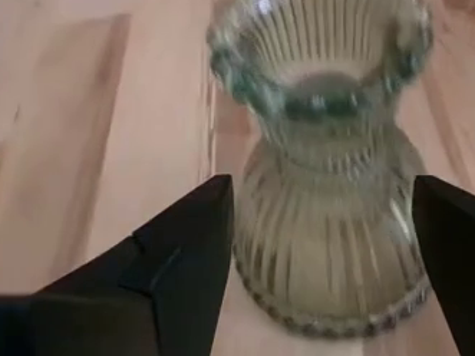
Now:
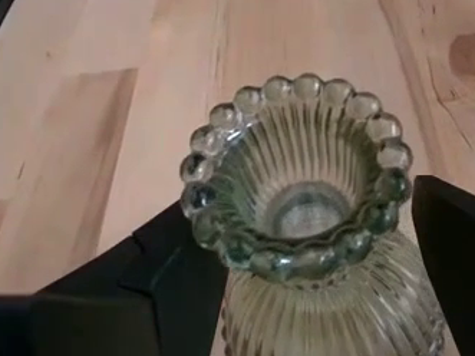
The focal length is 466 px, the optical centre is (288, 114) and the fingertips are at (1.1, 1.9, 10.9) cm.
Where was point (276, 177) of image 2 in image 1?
[292, 63]
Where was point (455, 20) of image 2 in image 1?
out of view
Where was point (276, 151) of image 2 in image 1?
[292, 34]
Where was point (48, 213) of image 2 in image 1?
[48, 150]
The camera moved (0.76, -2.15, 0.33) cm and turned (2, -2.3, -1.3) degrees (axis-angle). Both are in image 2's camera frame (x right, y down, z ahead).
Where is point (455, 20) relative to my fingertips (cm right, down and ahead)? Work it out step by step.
Match in image 1: out of view, so can't triangulate
Depth by eye ≈ 22.7 cm
Right of the camera = (x - centre x) * depth / focal length = (455 - 288) * 22.7 / 466 = 8.1 cm
Down from the camera = (y - centre y) * depth / focal length = (20 - 114) * 22.7 / 466 = -4.6 cm
From the fingertips = (right, down, depth) - fingertips = (8.1, -4.6, 22.7) - (1.1, 1.9, 10.9) = (7.0, -6.5, 11.8) cm
Between the fingers? no
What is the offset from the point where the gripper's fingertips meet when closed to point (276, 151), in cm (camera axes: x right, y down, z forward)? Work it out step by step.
Match in image 1: (292, 34)
Lens distortion: small
With the camera's turn undone = (292, 34) rotated by (-2, 2.3, 1.3) degrees = (312, 51)
Disparity in y = 51 - 151 = -100 px
Pixels from centre = 51 - 114 = -63 px
Depth = (focal length * move down - pixels from centre * move ahead) / disparity = (466 * (-2.15) - (-63) * 0.33) / (-100) = (-1001.9 - (-20.79)) / (-100) = -981.11 / (-100) = 9.8 cm
Right of the camera = (x - centre x) * depth / focal length = (276 - 288) * 9.8 / 466 = -0.3 cm
Down from the camera = (y - centre y) * depth / focal length = (151 - 114) * 9.8 / 466 = 0.8 cm
From the fingertips = (right, down, depth) - fingertips = (-0.3, 0.8, 9.8) - (1.1, 1.9, 10.9) = (-1.4, -1.1, -1.1) cm
Between the fingers? maybe
